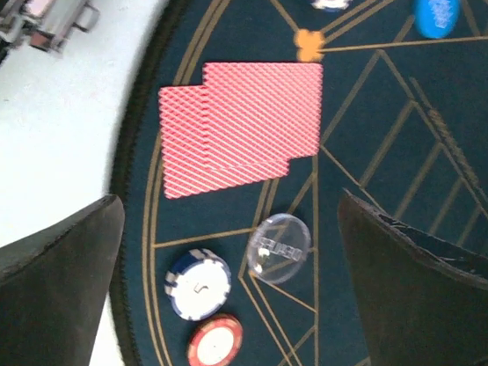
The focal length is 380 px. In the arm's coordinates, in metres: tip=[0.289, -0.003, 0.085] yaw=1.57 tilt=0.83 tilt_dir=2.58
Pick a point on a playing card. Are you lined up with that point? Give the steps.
Playing card: pixel (191, 179)
Spot straight below the gripper: (162, 166)
Error right in the picture ≈ 0.018 m
Error up in the picture ≈ -0.010 m
Picture right, in the arm's axes = (cos(yaw), sin(yaw)) = (cos(1.57), sin(1.57)) = (0.001, 1.000)
Picture up, in the arm's axes = (-sin(yaw), cos(yaw)) = (-1.000, 0.001)
Move = error right × picture right + error up × picture up = 0.018 × (0.001, 1.000) + (-0.010) × (-1.000, 0.001) = (0.010, 0.018) m
New position = tip + move = (0.289, -0.003) + (0.010, 0.018) = (0.299, 0.015) m
Distance to move = √(0.010² + 0.018²) = 0.021 m
Lined up (within 0.02 m)? 0.021 ≥ 0.02, so no
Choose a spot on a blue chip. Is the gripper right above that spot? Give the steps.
Blue chip: pixel (437, 3)
Spot straight below the gripper: (162, 166)
Error right in the picture ≈ 0.231 m
Error up in the picture ≈ 0.108 m
Picture right, in the arm's axes = (cos(yaw), sin(yaw)) = (cos(1.57), sin(1.57)) = (0.001, 1.000)
Picture up, in the arm's axes = (-sin(yaw), cos(yaw)) = (-1.000, 0.001)
Move = error right × picture right + error up × picture up = 0.231 × (0.001, 1.000) + 0.108 × (-1.000, 0.001) = (-0.108, 0.231) m
New position = tip + move = (0.289, -0.003) + (-0.108, 0.231) = (0.181, 0.228) m
Distance to move = √((-0.108)² + 0.231²) = 0.255 m
Lined up (within 0.02 m)? 0.255 ≥ 0.02, so no
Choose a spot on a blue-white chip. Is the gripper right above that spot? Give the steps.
Blue-white chip: pixel (199, 275)
Spot straight below the gripper: (162, 166)
Error right in the picture ≈ 0.018 m
Error up in the picture ≈ -0.069 m
Picture right, in the arm's axes = (cos(yaw), sin(yaw)) = (cos(1.57), sin(1.57)) = (0.001, 1.000)
Picture up, in the arm's axes = (-sin(yaw), cos(yaw)) = (-1.000, 0.001)
Move = error right × picture right + error up × picture up = 0.018 × (0.001, 1.000) + (-0.069) × (-1.000, 0.001) = (0.069, 0.018) m
New position = tip + move = (0.289, -0.003) + (0.069, 0.018) = (0.358, 0.015) m
Distance to move = √(0.069² + 0.018²) = 0.071 m
Lined up (within 0.02 m)? 0.071 ≥ 0.02, so no
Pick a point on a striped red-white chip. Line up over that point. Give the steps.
Striped red-white chip: pixel (214, 346)
Spot straight below the gripper: (162, 166)
Error right in the picture ≈ 0.031 m
Error up in the picture ≈ -0.127 m
Picture right, in the arm's axes = (cos(yaw), sin(yaw)) = (cos(1.57), sin(1.57)) = (0.001, 1.000)
Picture up, in the arm's axes = (-sin(yaw), cos(yaw)) = (-1.000, 0.001)
Move = error right × picture right + error up × picture up = 0.031 × (0.001, 1.000) + (-0.127) × (-1.000, 0.001) = (0.127, 0.031) m
New position = tip + move = (0.289, -0.003) + (0.127, 0.031) = (0.416, 0.028) m
Distance to move = √(0.127² + 0.031²) = 0.131 m
Lined up to begin with (within 0.02 m)? 0.131 ≥ 0.02, so no
